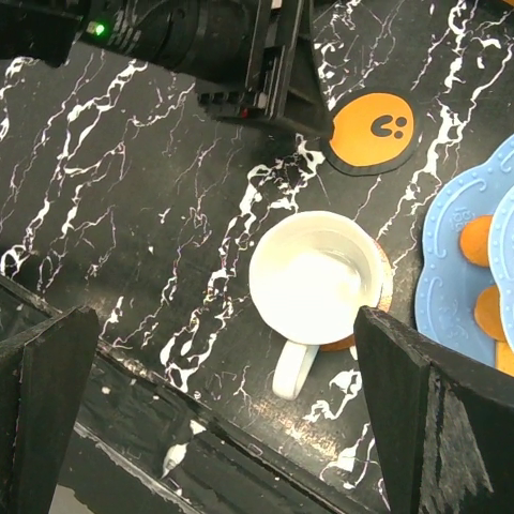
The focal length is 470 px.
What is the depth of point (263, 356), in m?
0.40
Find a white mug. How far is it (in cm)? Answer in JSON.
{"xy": [317, 270], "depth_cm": 31.7}
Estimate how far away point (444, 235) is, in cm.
37.0
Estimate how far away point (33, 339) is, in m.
0.11
